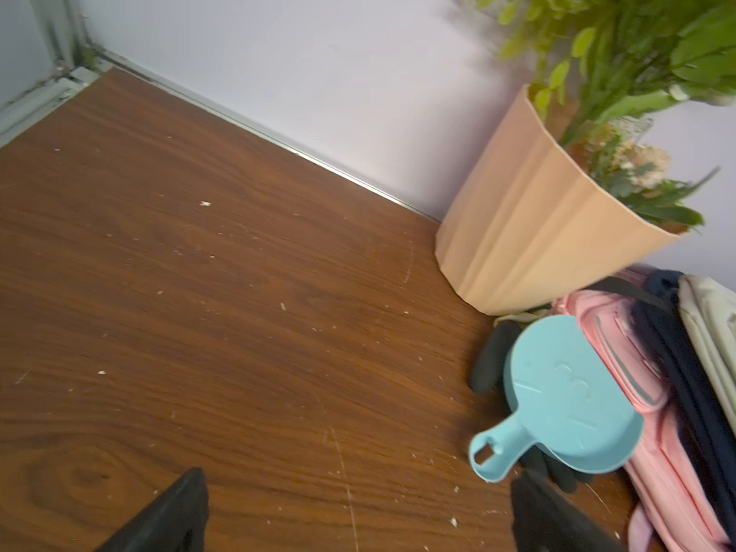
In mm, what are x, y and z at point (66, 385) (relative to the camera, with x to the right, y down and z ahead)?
(-202, 68, 195)

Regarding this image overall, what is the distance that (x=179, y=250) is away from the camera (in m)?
0.278

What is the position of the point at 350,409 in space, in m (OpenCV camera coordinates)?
(-0.016, 0.110, 0.268)

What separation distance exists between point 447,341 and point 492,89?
271 millimetres

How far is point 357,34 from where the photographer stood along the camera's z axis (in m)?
0.344

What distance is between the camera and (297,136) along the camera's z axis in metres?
0.425

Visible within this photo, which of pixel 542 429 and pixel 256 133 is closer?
pixel 542 429

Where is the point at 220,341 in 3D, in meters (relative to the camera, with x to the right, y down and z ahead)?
(-0.124, 0.052, 0.252)

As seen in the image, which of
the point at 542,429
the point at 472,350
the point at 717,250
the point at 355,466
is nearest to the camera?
the point at 355,466

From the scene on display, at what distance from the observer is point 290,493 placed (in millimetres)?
218

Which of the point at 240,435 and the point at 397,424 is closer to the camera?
the point at 240,435

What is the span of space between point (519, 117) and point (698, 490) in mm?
383

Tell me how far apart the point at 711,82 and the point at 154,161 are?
48.2cm

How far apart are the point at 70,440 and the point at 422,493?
0.256m

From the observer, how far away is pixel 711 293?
1.183 ft

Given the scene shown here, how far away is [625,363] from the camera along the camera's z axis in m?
0.368

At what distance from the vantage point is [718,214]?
422 millimetres

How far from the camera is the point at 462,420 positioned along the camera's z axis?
0.311 m

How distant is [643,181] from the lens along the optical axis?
0.962ft

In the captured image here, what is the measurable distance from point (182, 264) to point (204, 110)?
221mm

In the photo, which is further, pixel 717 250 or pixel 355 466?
pixel 717 250

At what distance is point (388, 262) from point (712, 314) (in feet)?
1.157

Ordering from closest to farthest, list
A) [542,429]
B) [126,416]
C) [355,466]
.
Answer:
1. [126,416]
2. [355,466]
3. [542,429]
